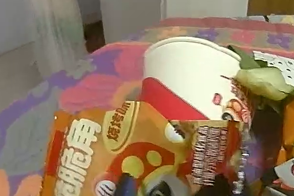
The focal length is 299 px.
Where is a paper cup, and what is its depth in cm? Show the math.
Pixel: (183, 81)
Edges: (143, 76), (235, 80)
Apparent span = √((235 - 143)² + (80 - 76)²) = 92 px
Physical span ≈ 5.2 cm
Depth = focal length · physical span / apparent span = 299 · 5.2 / 92 = 16.9 cm
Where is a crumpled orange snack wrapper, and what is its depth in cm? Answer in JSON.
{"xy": [135, 173], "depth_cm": 11.9}
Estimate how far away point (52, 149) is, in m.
0.133
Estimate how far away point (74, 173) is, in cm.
12.6
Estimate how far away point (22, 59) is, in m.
1.642
